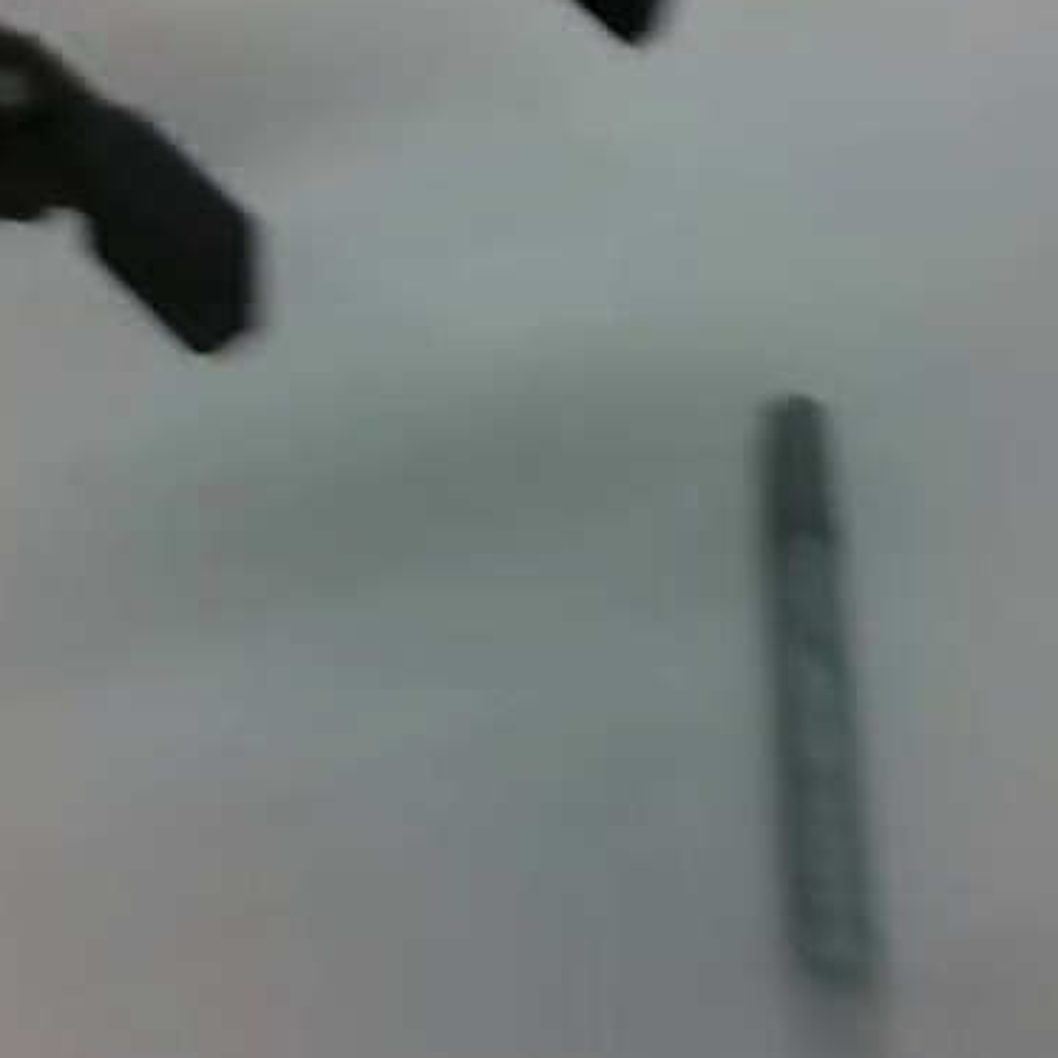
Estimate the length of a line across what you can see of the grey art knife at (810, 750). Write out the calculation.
Physical span ≈ 1.4 cm
Edge pixels: (779, 753), (858, 747)
Span in the image = √((858 − 779)² + (753 − 747)²) = 79 px
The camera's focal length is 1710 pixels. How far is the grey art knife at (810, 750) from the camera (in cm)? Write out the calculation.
Depth = focal length × physical span ÷ span in the image = 1710 × 1.4 ÷ 79 = 30.3 cm
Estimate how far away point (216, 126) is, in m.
0.405
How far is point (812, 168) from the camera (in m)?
0.389
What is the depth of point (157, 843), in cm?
29.1
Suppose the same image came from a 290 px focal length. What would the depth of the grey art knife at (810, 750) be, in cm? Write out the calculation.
Depth = focal length × physical span ÷ span in the image = 290 × 1.4 ÷ 79 = 5.1 cm
